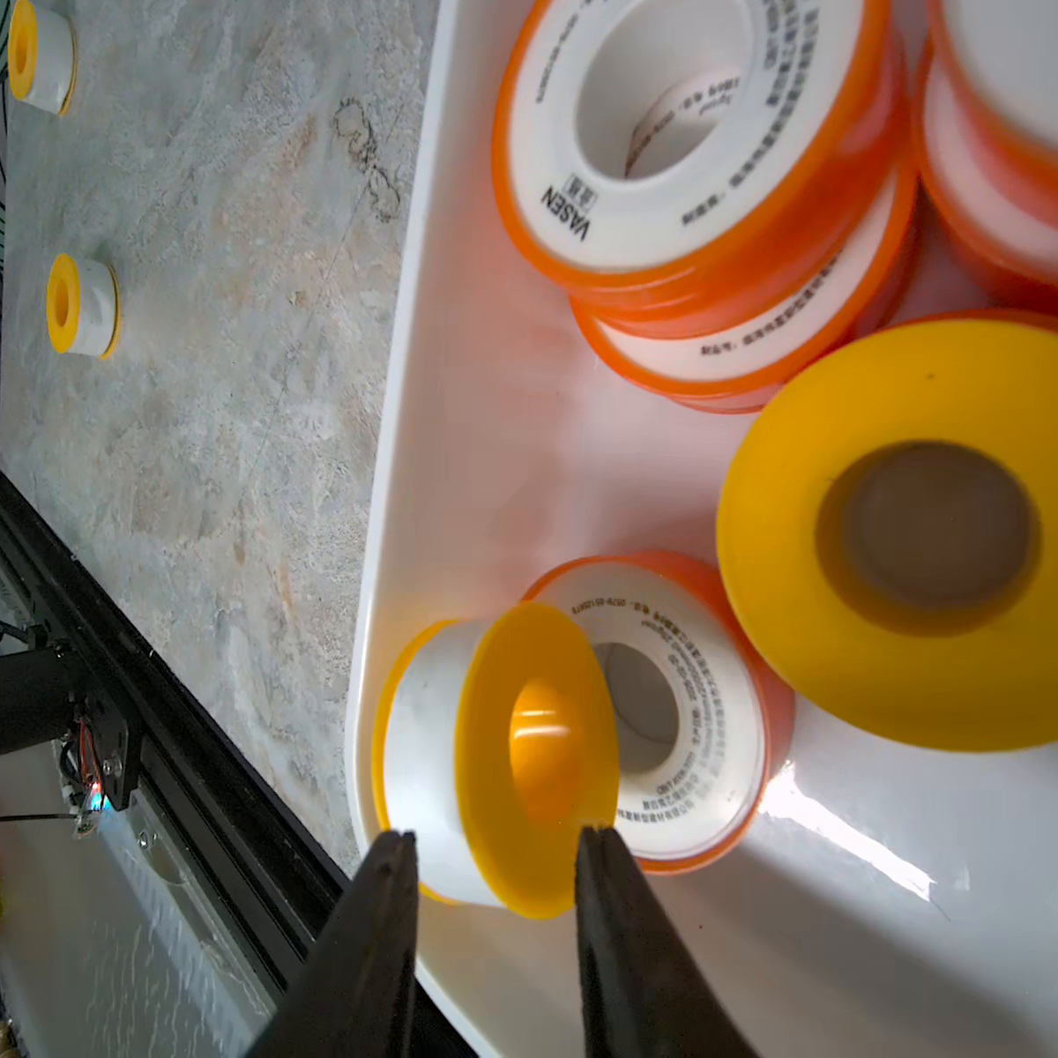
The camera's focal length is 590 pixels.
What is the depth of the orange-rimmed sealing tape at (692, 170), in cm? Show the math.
True span ≈ 7.0 cm
Opposite edges: (494, 169), (889, 169)
Span in the image = 889 − 494 = 395 px
Distance = focal length × true span ÷ span in the image = 590 × 7.0 ÷ 395 = 10.5 cm
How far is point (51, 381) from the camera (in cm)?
46.6
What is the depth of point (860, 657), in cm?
9.2
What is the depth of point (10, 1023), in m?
0.681
